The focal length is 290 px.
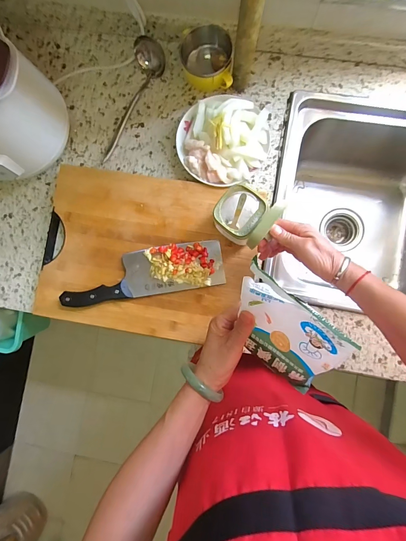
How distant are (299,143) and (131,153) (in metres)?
0.33

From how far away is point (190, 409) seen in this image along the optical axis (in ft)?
1.16

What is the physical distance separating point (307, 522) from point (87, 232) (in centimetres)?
50.8

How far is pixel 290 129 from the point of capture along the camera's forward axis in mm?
548

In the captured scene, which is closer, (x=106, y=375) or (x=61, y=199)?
(x=61, y=199)

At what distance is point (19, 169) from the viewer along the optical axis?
1.651 feet

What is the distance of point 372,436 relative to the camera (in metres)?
0.36

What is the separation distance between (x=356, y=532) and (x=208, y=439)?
182 millimetres

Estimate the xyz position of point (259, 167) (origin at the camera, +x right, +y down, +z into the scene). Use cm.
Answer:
(10.4, -18.7, 52.1)

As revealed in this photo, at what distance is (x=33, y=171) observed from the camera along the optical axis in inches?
20.68

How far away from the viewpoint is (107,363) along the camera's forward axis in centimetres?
133.8

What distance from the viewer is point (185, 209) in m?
0.52

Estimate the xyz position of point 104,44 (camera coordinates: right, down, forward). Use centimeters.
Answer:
(-19.8, -45.7, 57.7)

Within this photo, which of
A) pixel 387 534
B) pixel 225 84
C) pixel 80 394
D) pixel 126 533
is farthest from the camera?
pixel 80 394

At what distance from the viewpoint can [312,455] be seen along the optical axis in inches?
10.69

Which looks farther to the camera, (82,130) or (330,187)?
(330,187)

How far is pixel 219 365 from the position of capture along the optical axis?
1.135 ft

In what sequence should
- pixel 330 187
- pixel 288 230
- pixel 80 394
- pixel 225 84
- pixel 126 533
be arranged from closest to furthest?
pixel 126 533 → pixel 288 230 → pixel 225 84 → pixel 330 187 → pixel 80 394

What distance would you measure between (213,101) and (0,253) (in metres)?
0.51

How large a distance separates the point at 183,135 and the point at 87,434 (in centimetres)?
138.4

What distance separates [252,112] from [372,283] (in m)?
0.36

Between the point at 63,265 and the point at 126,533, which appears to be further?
the point at 63,265

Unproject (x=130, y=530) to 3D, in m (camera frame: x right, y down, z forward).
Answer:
(-0.077, 0.276, 0.303)
